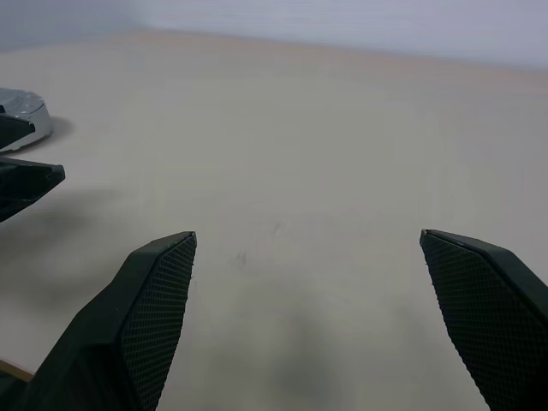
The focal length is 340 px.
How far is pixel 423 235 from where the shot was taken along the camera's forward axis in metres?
0.097

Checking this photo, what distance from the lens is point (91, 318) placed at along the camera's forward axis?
6.1 centimetres

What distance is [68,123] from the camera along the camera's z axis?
0.352 meters

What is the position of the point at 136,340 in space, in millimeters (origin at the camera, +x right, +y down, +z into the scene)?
(-25, 25, 63)

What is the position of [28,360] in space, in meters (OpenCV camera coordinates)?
(-0.104, 0.067, 0.145)

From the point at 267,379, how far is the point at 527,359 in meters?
0.093

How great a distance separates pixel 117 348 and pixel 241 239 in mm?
152

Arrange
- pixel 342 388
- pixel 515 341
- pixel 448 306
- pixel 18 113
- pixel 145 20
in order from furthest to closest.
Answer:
pixel 145 20 → pixel 18 113 → pixel 342 388 → pixel 448 306 → pixel 515 341

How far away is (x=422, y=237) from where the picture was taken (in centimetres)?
9.7

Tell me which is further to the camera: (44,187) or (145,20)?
(145,20)

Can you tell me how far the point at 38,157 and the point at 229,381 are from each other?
272 mm

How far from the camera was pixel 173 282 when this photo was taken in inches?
3.31

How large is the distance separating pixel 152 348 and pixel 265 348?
0.082 metres

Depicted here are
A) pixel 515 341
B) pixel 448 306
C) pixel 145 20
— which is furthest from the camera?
pixel 145 20

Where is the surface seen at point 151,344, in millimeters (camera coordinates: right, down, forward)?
(-24, 29, 69)

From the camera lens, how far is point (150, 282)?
0.229ft

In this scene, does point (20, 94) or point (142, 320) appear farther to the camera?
point (20, 94)

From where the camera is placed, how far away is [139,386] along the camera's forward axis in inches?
2.49

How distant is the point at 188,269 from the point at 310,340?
0.077 metres

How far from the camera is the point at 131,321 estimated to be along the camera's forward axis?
0.202 feet

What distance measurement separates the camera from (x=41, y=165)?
14.8 centimetres

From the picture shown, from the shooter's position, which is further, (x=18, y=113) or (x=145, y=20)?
(x=145, y=20)
